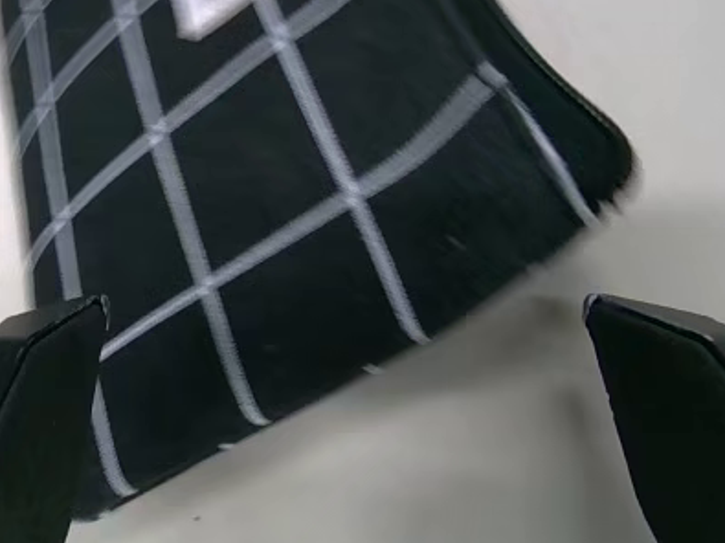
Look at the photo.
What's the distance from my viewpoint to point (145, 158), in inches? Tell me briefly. In this image, the depth of point (145, 158) is roughly 6.2 inches.
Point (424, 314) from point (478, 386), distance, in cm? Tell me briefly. A string stretched from point (424, 314) to point (478, 386) would measure 1.5 centimetres.
